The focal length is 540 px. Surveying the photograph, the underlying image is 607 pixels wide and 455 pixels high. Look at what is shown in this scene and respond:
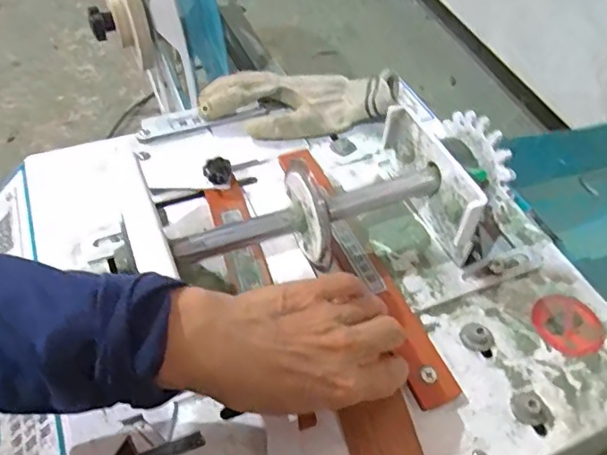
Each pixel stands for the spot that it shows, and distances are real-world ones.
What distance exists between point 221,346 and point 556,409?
24.1 centimetres

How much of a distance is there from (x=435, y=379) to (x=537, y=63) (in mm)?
835

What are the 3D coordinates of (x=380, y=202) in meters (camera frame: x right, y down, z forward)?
(0.061, -0.019, 0.427)

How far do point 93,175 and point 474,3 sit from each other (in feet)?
3.17

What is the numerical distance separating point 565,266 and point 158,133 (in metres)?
0.38

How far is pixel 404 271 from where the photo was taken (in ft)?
1.41

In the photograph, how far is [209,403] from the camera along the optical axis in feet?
1.18

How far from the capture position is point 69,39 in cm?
127.5

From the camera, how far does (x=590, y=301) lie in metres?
0.43

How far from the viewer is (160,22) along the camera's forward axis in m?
0.74

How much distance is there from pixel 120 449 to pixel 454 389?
0.22 metres

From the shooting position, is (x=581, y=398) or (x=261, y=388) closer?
(x=261, y=388)

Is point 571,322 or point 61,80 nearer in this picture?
point 571,322

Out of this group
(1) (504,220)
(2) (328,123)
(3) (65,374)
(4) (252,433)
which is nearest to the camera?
(3) (65,374)

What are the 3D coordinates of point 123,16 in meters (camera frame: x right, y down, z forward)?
(-0.244, -0.287, 0.732)

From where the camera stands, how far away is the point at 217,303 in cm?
28.4

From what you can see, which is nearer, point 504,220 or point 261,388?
point 261,388

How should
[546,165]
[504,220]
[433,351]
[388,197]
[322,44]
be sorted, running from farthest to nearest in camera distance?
[322,44], [546,165], [504,220], [388,197], [433,351]

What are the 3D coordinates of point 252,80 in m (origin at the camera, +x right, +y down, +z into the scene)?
(-0.051, -0.148, 0.542)

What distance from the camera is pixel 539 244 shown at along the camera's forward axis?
463 millimetres

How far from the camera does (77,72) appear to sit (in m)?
1.17

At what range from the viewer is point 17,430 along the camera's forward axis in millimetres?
375

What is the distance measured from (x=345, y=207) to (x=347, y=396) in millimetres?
157
